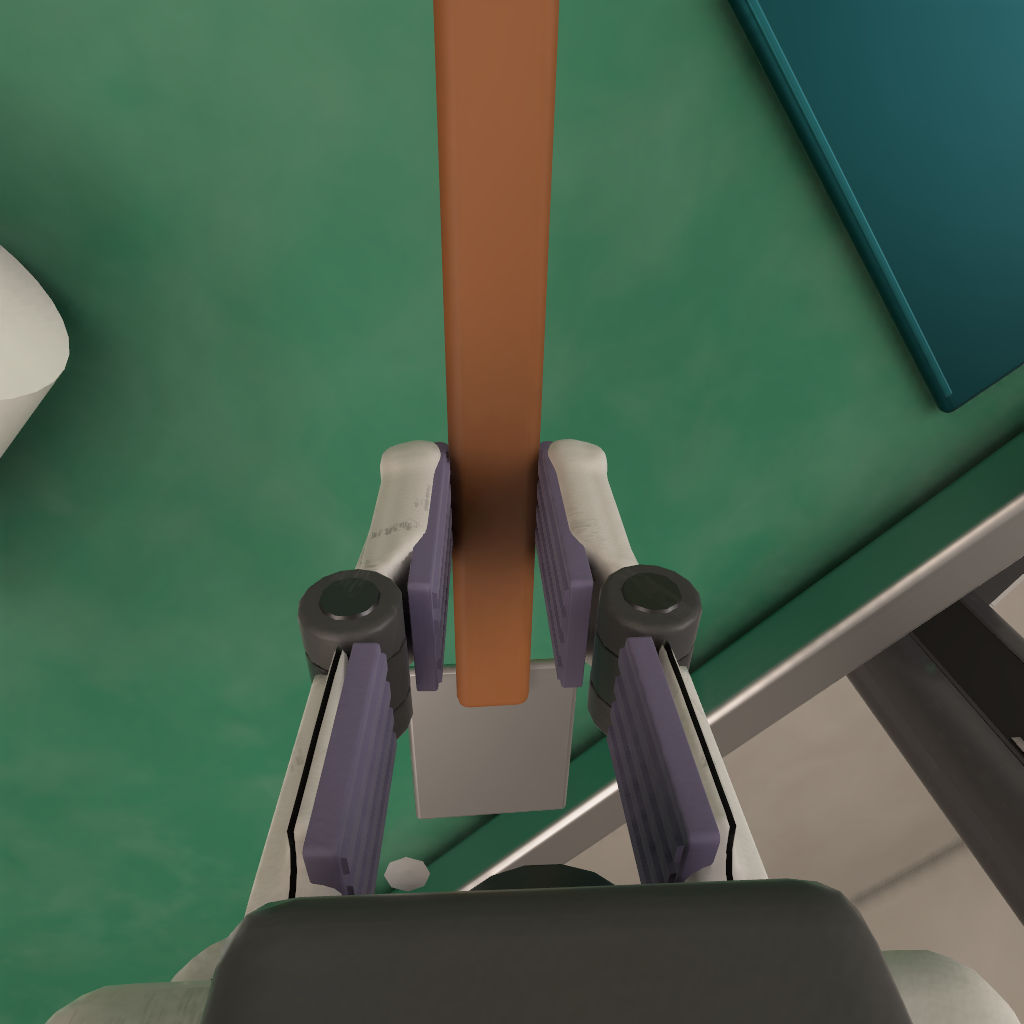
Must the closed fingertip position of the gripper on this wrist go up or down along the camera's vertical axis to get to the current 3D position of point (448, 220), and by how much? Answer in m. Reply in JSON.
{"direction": "up", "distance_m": 0.051}

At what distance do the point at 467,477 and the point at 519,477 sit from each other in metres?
0.010

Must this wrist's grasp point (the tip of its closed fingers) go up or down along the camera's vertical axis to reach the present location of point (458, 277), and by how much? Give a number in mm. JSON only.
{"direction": "up", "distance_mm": 43}

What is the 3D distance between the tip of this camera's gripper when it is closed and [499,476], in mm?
12

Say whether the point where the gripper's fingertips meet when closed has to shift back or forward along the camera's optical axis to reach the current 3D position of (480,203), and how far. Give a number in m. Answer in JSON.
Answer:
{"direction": "back", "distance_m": 0.024}

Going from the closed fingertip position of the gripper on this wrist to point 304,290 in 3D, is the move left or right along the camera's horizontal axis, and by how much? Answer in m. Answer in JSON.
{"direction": "left", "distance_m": 0.063}

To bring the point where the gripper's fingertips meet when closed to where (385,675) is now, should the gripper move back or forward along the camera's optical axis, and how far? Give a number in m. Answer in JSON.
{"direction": "back", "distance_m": 0.040}

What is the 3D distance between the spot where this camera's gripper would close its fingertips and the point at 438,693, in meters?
0.060

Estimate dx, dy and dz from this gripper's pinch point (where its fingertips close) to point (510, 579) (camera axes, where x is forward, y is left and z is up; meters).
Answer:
(0.017, -0.003, -0.011)

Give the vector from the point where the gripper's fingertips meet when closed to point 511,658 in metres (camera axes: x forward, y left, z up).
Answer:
(0.030, -0.003, -0.030)

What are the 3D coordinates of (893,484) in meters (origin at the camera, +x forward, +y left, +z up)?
(0.294, -0.159, 0.011)

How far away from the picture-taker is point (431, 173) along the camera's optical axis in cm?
21.2

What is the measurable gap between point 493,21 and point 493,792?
180 mm

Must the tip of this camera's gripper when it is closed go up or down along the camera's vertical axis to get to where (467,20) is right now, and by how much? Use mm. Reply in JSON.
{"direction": "up", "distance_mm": 73}

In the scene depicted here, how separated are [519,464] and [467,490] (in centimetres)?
1.2

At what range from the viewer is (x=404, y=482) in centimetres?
12.7

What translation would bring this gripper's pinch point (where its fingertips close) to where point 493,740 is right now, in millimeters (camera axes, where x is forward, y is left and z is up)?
(52, 2, -57)

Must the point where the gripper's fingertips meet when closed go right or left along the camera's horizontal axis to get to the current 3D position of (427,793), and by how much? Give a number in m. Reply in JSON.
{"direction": "left", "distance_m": 0.021}

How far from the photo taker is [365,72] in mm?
196

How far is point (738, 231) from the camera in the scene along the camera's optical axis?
232 mm
